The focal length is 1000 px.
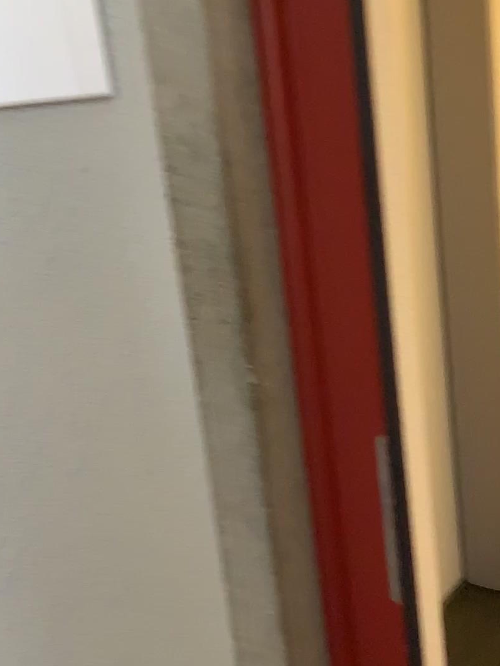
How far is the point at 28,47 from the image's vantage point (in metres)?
1.00

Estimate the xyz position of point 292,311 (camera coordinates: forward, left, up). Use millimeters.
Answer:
(1092, -46, 24)

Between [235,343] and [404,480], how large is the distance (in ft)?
1.00

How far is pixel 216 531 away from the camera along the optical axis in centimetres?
110

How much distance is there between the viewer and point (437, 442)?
2.56 metres

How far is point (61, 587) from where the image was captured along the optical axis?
48.3 inches

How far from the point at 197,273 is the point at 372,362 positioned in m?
0.26

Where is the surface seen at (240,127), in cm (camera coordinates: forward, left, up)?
(99, 1, 20)

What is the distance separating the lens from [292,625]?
1.16 m

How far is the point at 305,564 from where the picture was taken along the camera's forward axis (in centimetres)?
117

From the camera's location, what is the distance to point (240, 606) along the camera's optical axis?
113 cm

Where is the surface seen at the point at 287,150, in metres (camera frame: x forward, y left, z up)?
(1.03, -0.04, 0.19)

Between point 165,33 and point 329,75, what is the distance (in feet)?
0.61

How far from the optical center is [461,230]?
2393mm

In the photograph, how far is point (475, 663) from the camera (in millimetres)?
2395
